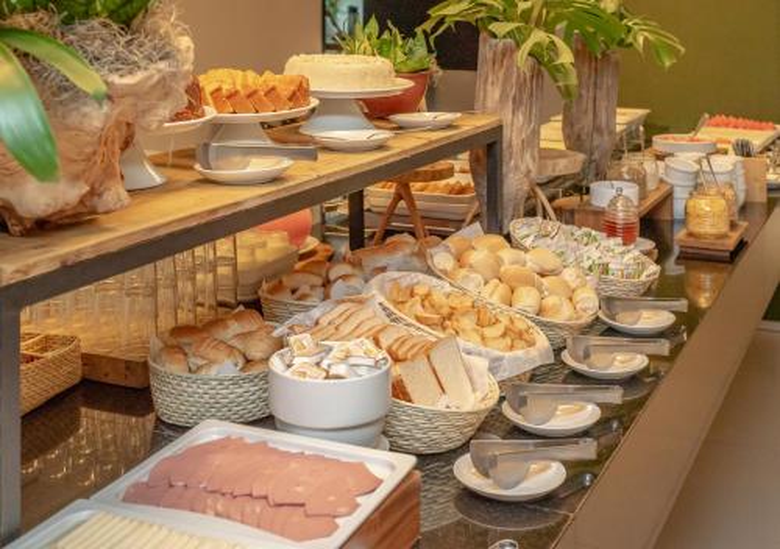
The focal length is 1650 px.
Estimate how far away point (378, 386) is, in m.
2.442
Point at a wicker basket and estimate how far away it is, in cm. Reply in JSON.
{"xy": [602, 279], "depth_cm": 332.7}
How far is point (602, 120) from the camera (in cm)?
435.8
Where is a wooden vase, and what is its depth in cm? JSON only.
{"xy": [515, 119], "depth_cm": 368.6}
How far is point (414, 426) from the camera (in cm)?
256.2
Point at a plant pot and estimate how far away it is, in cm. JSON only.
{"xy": [593, 109], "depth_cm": 434.6}
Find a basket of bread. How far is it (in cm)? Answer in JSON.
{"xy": [415, 375], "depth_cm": 259.7}
